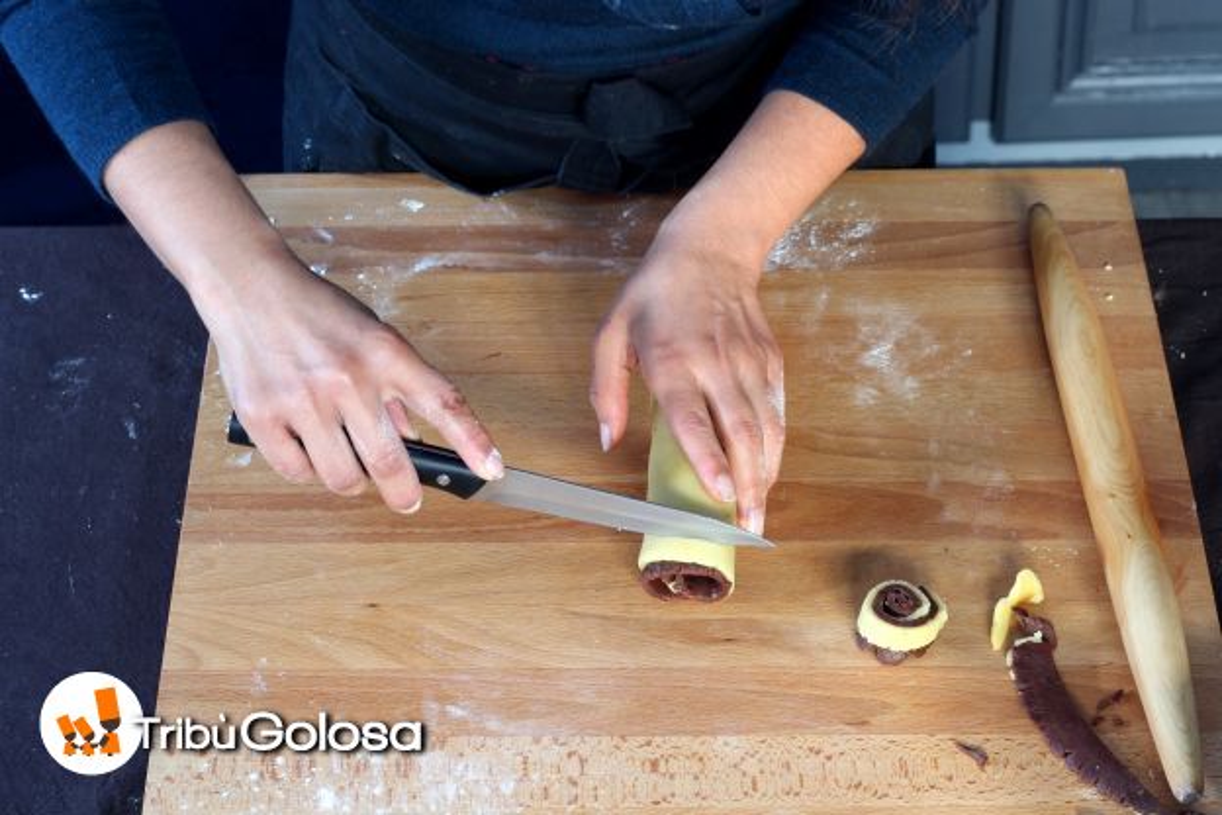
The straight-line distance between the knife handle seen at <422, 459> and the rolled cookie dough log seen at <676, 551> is 13.0 cm.
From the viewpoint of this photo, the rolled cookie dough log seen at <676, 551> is 95.1 cm away.
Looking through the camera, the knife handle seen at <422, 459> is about 94.4 cm away.
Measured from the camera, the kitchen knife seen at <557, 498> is 97.5 cm away.
